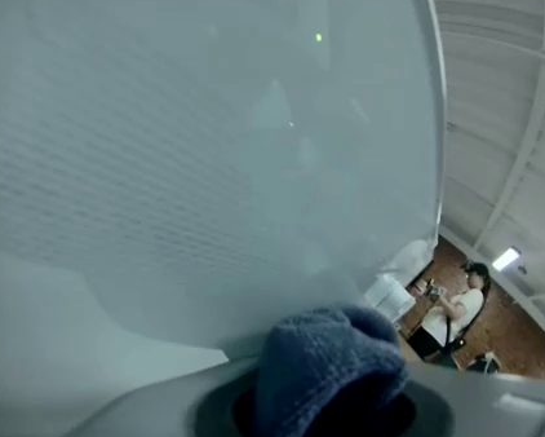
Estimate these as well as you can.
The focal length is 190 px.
Tell me the distance from the camera to the spot at (474, 305). Measure in meters.
Answer:
approx. 0.98 m
Report the depth value at the spot at (484, 220). Measure in meters.
Answer:
approx. 2.18 m
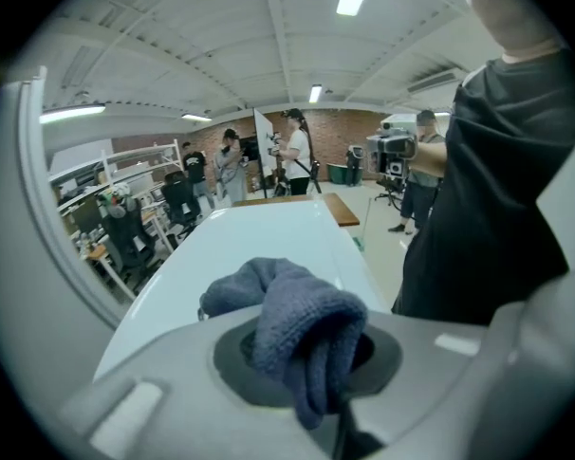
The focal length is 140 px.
Tell me the distance from the camera to the spot at (252, 173). Measure in meters.
Answer:
approx. 4.16 m
Report the depth value at the spot at (380, 260). Measure in meters.
Answer:
approx. 1.40 m
